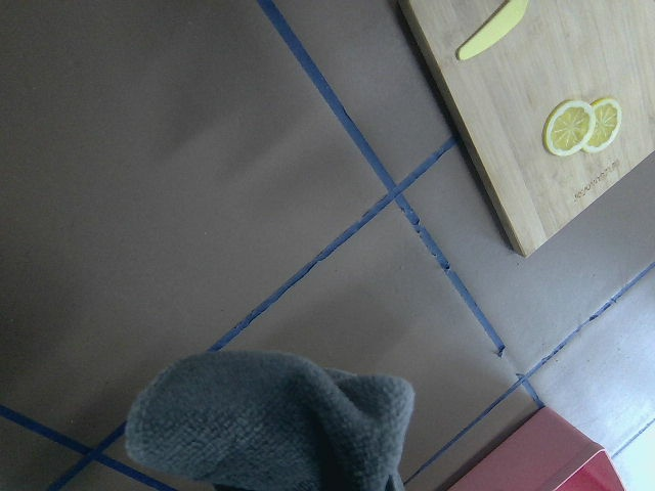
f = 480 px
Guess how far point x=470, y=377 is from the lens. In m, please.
0.640 metres.
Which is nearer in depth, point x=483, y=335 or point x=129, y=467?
Point x=129, y=467.
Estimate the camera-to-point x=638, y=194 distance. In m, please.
0.610 metres.
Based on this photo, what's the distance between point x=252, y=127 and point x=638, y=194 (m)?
0.511 metres.
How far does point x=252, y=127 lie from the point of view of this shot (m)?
0.393 metres.
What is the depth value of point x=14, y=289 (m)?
0.377 metres.
